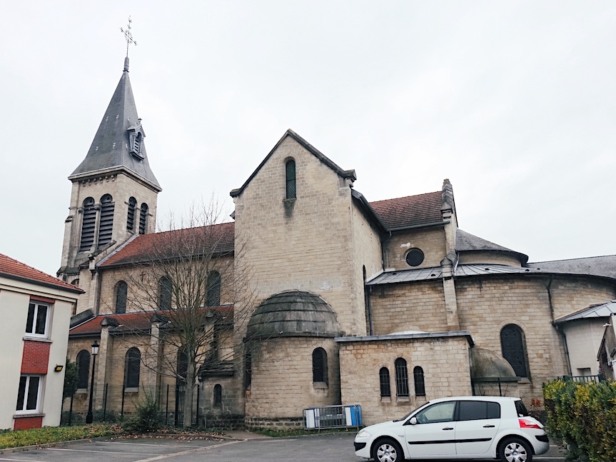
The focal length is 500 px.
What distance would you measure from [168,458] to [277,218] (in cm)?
1256

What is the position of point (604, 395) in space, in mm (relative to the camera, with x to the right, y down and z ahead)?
(4525, 2508, 7544)

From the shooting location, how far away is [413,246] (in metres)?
27.2

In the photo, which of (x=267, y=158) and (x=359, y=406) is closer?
(x=359, y=406)

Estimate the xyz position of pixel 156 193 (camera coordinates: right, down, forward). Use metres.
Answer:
(-12.68, -3.17, 41.93)

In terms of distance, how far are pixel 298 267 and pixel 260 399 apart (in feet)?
19.6

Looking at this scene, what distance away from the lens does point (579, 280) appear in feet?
73.8

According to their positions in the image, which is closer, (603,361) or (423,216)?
(603,361)

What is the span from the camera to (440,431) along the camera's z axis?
10758 mm

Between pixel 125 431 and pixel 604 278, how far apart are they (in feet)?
71.4

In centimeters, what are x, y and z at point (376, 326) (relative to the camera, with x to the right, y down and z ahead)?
(326, 455, 2363)

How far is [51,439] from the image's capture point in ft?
50.8

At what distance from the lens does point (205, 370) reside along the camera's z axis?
21.8 meters

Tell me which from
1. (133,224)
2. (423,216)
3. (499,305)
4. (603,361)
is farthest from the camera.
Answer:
(133,224)

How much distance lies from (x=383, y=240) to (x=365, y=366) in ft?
33.4

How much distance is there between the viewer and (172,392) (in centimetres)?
2517

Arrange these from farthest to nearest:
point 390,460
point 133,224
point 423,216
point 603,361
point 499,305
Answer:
point 133,224 → point 423,216 → point 499,305 → point 603,361 → point 390,460

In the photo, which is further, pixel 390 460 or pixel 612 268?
pixel 612 268

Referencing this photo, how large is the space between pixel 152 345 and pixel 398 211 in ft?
50.1

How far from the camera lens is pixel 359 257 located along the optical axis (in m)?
22.9

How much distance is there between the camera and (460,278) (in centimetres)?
2252

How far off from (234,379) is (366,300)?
7.07 meters

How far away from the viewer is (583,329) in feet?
67.3
